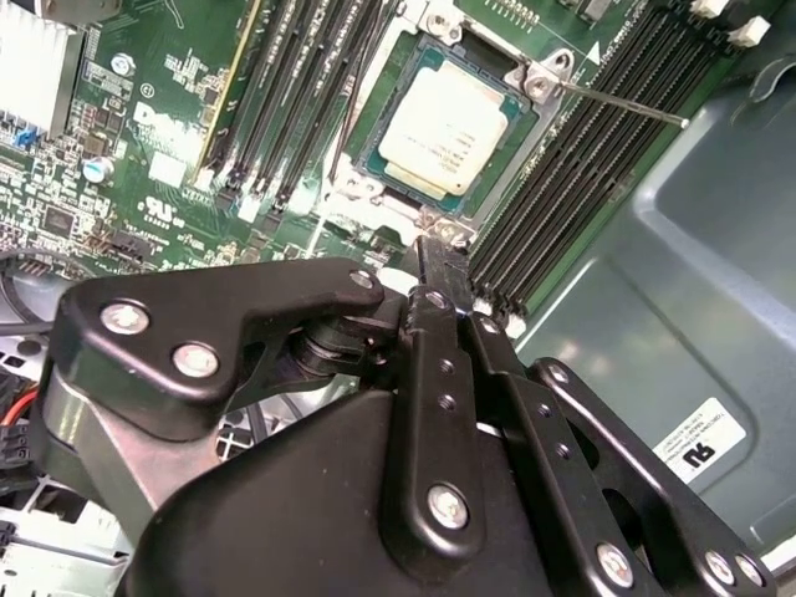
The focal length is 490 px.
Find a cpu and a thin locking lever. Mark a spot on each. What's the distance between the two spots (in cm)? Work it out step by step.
Cpu: at (450, 128), depth: about 19.7 cm
Thin locking lever: at (622, 105), depth: about 15.6 cm
Offset in the image plane: about 5.1 cm
Depth offset = 19.7 - 15.6 = 4.1 cm
Total distance = sqrt(offset in the image plane^2 + depth offset^2) = sqrt(5.1^2 + 4.1^2) = 6.5 cm
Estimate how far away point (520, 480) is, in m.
0.084
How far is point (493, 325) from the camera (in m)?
0.135
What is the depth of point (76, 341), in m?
0.064
